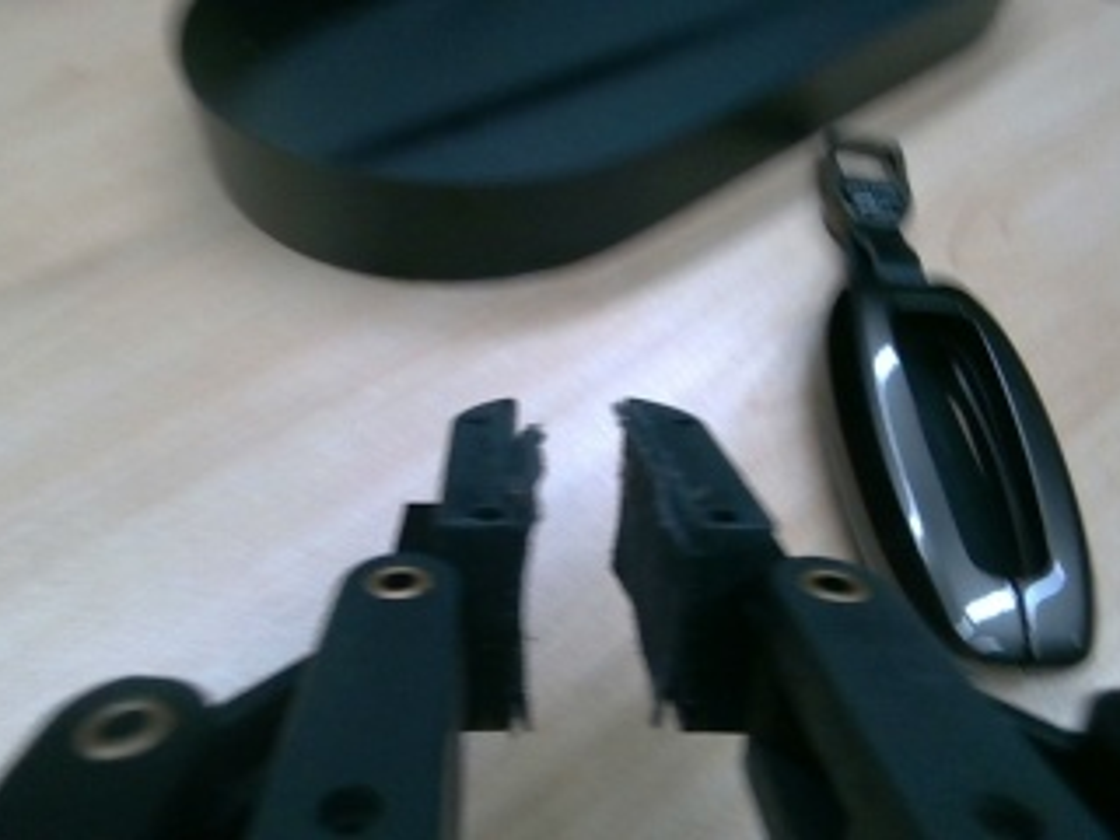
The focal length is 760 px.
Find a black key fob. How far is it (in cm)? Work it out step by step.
Position in the image: (957, 484)
Opposite edges: (843, 437), (1025, 376)
Apparent size = √((1025 − 843)² + (437 − 376)²) = 192 px
True size ≈ 3.7 cm
Distance = focal length × true size ÷ apparent size = 760 × 3.7 ÷ 192 = 14.6 cm
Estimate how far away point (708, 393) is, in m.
0.168
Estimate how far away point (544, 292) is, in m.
0.185
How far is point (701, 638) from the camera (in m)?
0.077
